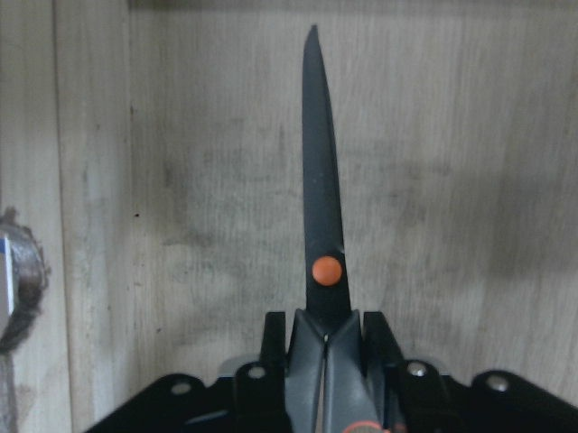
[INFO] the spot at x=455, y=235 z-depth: 7.0 inches
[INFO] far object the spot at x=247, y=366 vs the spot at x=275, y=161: the spot at x=275, y=161
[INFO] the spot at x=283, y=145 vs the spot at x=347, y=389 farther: the spot at x=283, y=145
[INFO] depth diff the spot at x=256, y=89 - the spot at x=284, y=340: 1.3 inches
